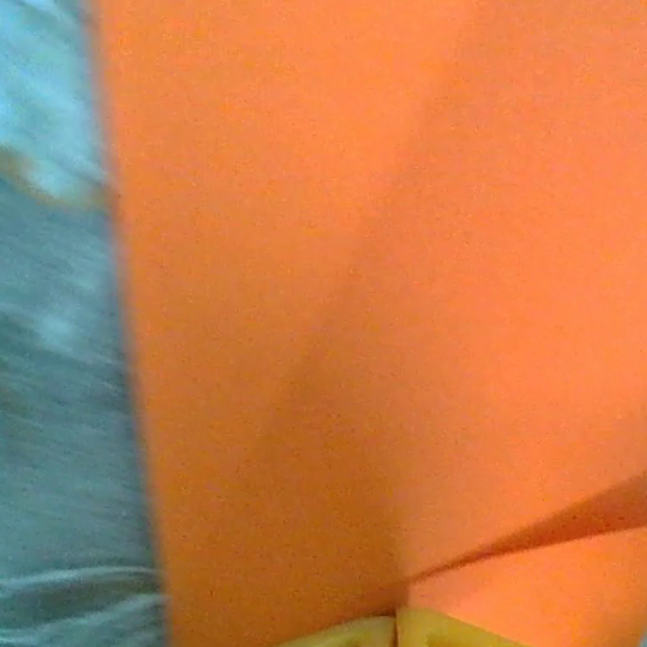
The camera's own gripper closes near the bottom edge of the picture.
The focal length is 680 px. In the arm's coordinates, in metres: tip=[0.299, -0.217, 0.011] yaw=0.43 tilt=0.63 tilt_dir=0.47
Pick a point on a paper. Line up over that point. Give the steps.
Paper: at (452, 289)
Spot straight below the gripper: (383, 645)
Offset right in the picture ≈ 0.009 m
Offset up in the picture ≈ 0.050 m
Picture right, in the arm's axes = (cos(yaw), sin(yaw)) = (cos(0.43), sin(0.43)) = (0.909, 0.417)
Picture up, in the arm's axes = (-sin(yaw), cos(yaw)) = (-0.417, 0.909)
Move = offset right × picture right + offset up × picture up = 0.009 × (0.909, 0.417) + 0.050 × (-0.417, 0.909) = (-0.013, 0.049) m
New position = tip + move = (0.299, -0.217) + (-0.013, 0.049) = (0.286, -0.168) m
Distance to move = √((-0.013)² + 0.049²) = 0.051 m
Lined up to begin with (within 0.02 m)? 0.051 ≥ 0.02, so no
